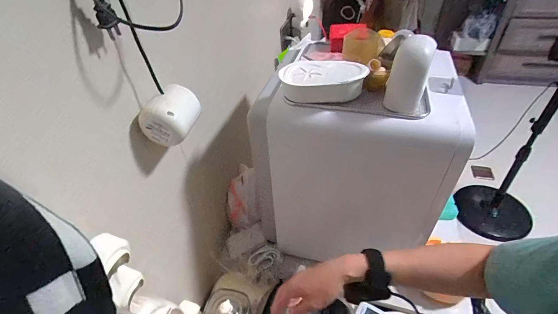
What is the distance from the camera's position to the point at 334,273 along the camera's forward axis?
437 millimetres

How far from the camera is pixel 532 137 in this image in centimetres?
132.0

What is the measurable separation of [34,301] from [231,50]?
822 millimetres

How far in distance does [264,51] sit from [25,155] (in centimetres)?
65.8

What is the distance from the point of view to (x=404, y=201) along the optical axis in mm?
557

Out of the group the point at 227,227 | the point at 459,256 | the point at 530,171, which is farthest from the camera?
the point at 530,171

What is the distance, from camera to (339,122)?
1.535ft

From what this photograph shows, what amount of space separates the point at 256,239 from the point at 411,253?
1.452 ft

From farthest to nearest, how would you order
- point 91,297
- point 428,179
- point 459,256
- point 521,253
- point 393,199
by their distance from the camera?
point 393,199 → point 428,179 → point 459,256 → point 521,253 → point 91,297

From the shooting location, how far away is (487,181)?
1.767 m

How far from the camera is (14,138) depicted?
0.513m

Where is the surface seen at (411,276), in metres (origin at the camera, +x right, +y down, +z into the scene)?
(0.189, 0.171, 0.425)

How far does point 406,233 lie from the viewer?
59.3 cm

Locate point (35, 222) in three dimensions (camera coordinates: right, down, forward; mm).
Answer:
(-177, 48, 217)

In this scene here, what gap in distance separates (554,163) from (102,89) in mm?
1775

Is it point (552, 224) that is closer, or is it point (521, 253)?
point (521, 253)

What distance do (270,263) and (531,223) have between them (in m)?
1.487

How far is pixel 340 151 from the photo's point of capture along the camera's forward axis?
51.2cm

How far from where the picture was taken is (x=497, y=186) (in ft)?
5.750

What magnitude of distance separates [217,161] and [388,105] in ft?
1.479

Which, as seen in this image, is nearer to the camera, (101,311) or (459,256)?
(101,311)

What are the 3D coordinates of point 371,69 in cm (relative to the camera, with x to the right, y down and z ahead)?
(14.8, -14.0, 47.5)

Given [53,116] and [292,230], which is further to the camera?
[292,230]
